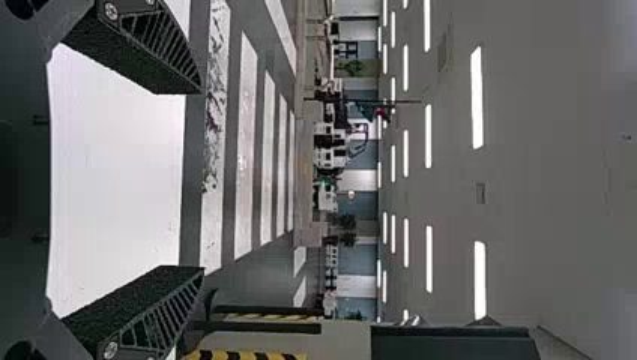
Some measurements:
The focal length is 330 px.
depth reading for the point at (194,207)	2.25 metres.
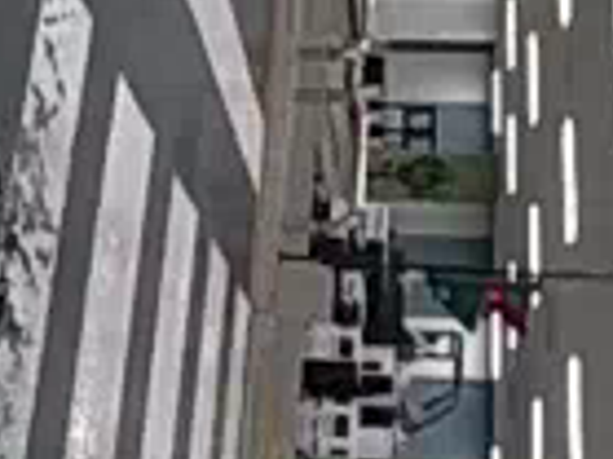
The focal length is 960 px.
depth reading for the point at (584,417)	8.26 metres.
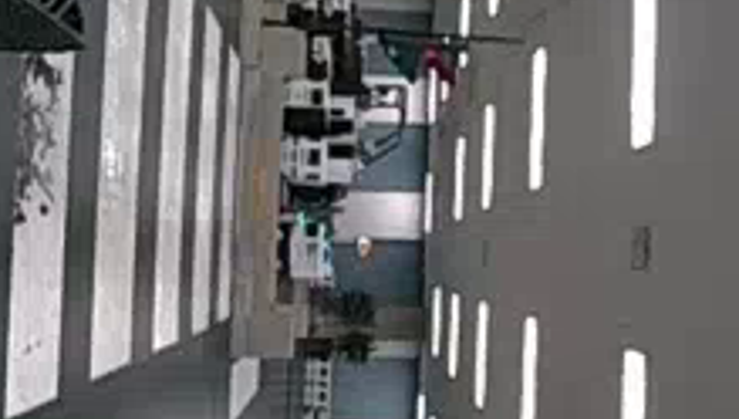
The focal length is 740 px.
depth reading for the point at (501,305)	7.79 metres.
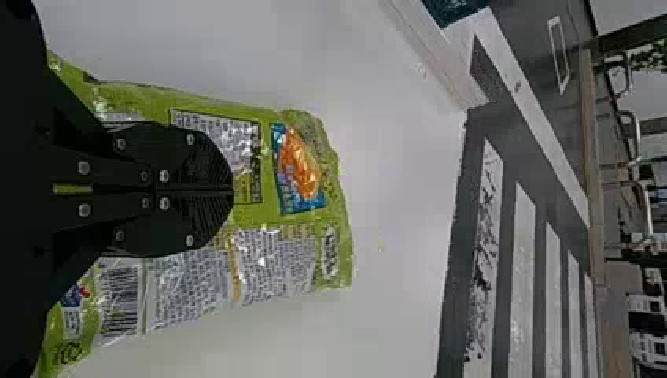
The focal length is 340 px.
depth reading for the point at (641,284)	5.17 metres.
